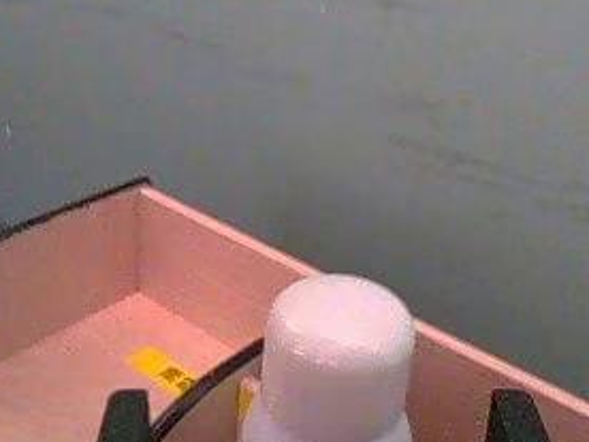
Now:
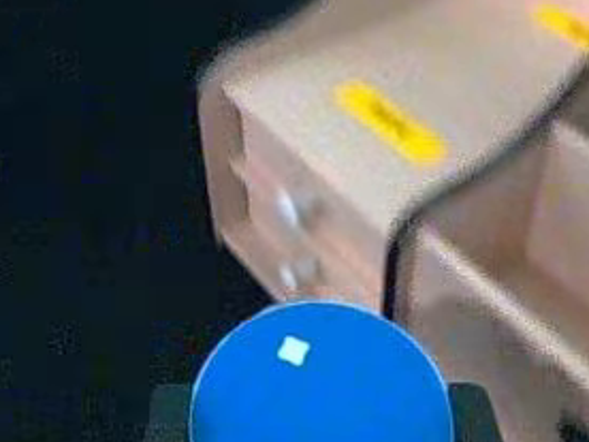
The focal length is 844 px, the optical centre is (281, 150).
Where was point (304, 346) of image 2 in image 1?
out of view
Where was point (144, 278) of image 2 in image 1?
out of view
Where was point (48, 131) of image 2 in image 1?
out of view
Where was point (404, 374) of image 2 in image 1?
out of view
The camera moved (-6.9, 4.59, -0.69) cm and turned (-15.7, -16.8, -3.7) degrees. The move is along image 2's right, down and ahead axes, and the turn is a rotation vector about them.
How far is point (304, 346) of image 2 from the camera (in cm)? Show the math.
In image 1: out of view, so can't triangulate
Depth ≈ 15.8 cm
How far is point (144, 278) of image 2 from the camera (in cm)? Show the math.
In image 1: out of view, so can't triangulate
Depth ≈ 36.3 cm
